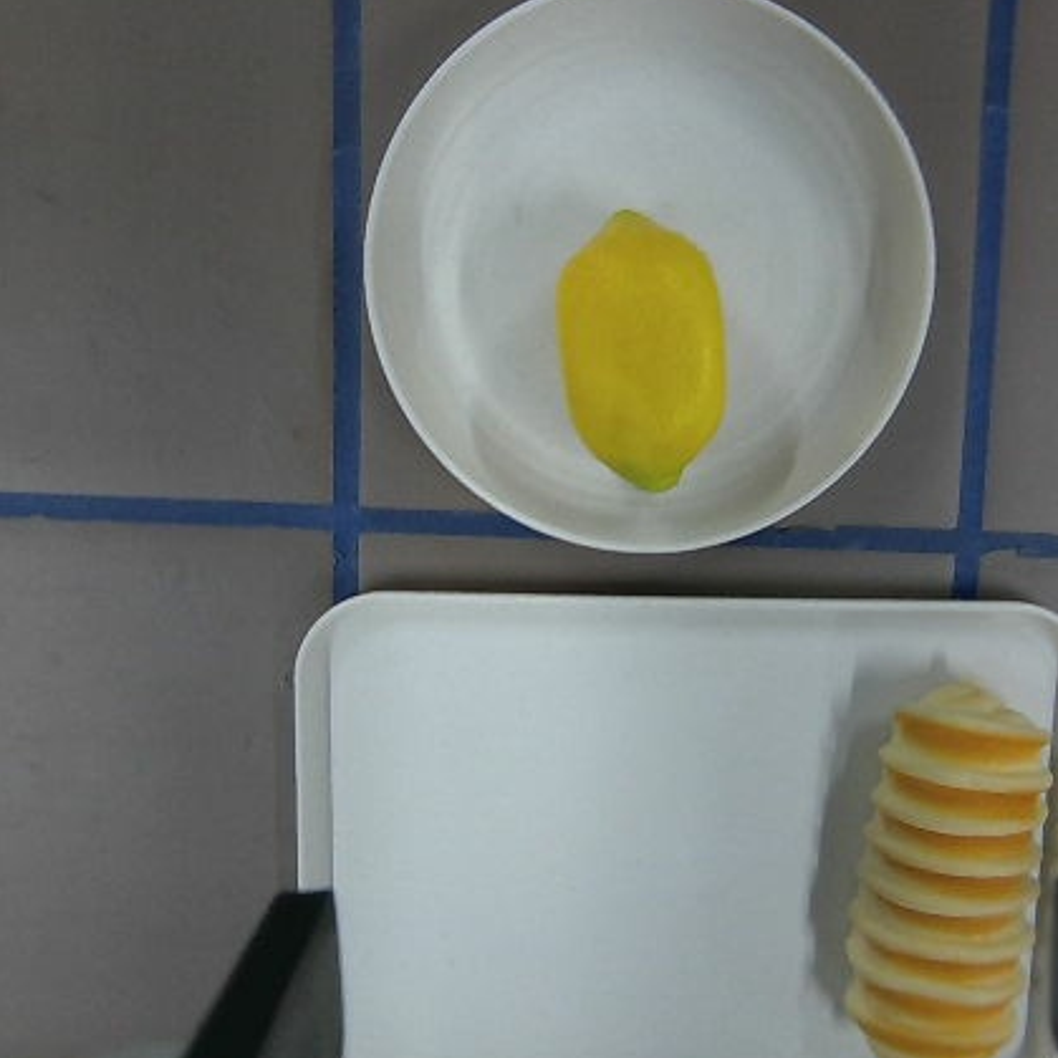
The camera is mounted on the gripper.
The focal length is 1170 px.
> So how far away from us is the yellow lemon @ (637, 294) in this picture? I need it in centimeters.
About 38.0 centimeters from the camera.
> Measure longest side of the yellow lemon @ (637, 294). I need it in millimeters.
Roughly 94 millimeters.
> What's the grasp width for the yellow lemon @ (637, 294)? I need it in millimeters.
Approximately 53 millimeters.
